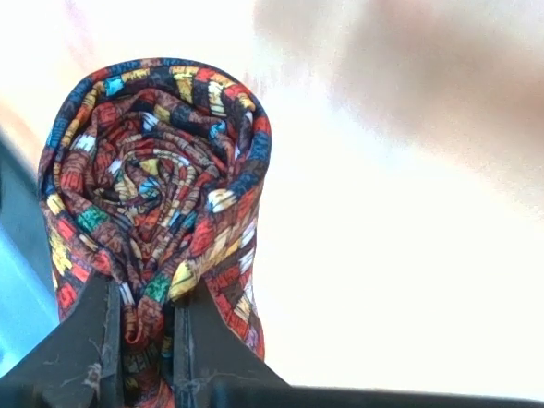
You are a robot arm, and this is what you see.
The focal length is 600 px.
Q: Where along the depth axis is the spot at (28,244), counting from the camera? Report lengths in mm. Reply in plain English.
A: Looking through the camera, the spot at (28,244) is about 522 millimetres away.
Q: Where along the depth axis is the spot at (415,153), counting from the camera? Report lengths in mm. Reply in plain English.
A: Looking through the camera, the spot at (415,153) is about 194 millimetres away.
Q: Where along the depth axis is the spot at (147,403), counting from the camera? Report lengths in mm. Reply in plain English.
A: Looking through the camera, the spot at (147,403) is about 122 millimetres away.
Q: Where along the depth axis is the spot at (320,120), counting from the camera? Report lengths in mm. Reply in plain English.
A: Looking through the camera, the spot at (320,120) is about 217 millimetres away.
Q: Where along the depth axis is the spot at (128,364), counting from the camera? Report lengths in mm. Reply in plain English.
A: Looking through the camera, the spot at (128,364) is about 83 millimetres away.
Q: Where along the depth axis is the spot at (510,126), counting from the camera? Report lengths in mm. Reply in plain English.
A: Looking through the camera, the spot at (510,126) is about 171 millimetres away.
